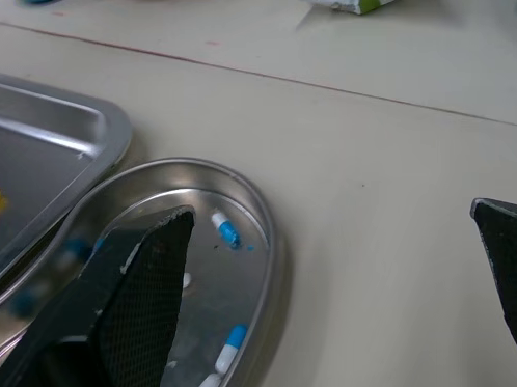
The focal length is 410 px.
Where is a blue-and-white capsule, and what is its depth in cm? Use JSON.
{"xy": [225, 227], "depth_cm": 20.4}
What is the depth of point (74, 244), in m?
0.196
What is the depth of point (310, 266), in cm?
18.9
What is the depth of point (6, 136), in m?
0.280
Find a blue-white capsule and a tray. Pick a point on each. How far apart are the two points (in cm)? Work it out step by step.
Blue-white capsule: pixel (235, 339), depth ≈ 16.6 cm
Tray: pixel (235, 287), depth ≈ 18.6 cm
Offset across the image ≈ 1.7 cm
Depth offset = 18.6 - 16.6 = 2.0 cm
Straight-line distance = sqrt(offset across the image^2 + depth offset^2) = sqrt(1.7^2 + 2.0^2) = 2.6 cm
